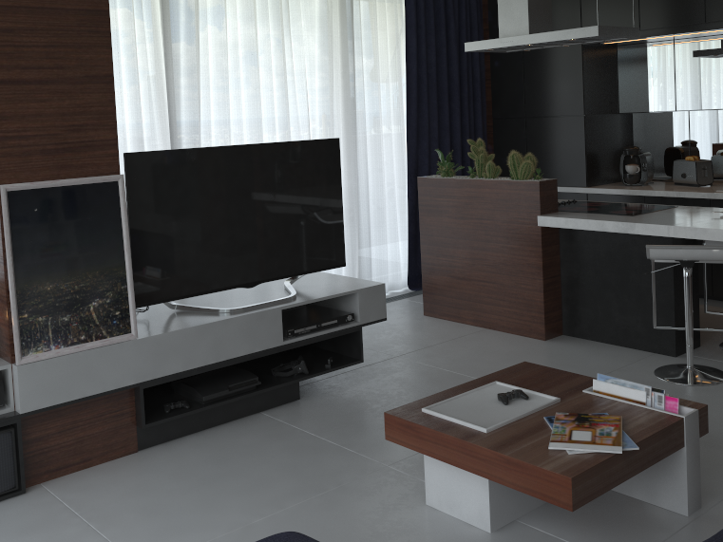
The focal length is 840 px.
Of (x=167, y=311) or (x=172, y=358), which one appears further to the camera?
(x=167, y=311)

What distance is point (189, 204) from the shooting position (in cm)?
394

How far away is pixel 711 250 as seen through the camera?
399cm

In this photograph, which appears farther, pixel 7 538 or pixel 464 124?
pixel 464 124

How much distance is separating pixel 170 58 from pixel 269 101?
0.79 metres

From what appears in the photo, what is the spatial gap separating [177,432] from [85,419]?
44 cm

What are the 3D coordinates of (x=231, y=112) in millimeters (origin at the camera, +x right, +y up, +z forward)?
(-878, 1066, 5577)

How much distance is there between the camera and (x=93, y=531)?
3.09 meters

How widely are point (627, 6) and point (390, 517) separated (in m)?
4.41

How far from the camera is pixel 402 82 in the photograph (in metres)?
6.53

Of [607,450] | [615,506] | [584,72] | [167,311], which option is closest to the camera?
[607,450]

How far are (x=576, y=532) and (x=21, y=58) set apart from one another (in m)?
2.66

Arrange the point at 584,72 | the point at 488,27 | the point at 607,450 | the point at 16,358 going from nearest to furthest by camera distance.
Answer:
the point at 607,450 → the point at 16,358 → the point at 584,72 → the point at 488,27

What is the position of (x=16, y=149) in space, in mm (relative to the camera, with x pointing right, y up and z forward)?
(-1348, 474, 3255)

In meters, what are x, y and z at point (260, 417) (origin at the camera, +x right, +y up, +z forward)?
(-0.48, -0.68, 4.11)

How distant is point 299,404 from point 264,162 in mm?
1208

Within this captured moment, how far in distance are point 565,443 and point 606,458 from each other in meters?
0.14

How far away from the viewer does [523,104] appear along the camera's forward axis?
22.3 feet

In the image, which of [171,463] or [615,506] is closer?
[615,506]

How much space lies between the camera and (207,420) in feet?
13.0

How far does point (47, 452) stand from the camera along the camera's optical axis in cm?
350

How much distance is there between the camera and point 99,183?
137 inches

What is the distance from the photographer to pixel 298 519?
3087mm
